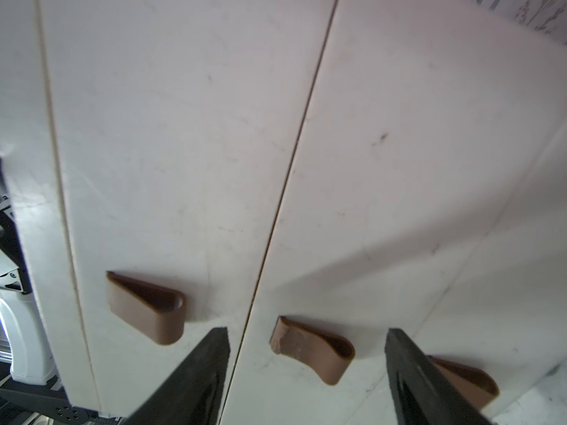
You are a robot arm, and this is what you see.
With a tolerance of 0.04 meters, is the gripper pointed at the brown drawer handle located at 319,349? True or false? True
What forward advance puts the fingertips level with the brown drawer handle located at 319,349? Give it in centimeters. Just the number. 0.9
